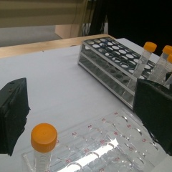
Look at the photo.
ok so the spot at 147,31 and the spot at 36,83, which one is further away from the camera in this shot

The spot at 147,31

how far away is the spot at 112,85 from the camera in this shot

0.371 meters

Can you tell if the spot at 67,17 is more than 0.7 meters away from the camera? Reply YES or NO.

YES

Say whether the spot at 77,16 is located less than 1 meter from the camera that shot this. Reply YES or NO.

NO

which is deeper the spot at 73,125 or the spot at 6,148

The spot at 73,125

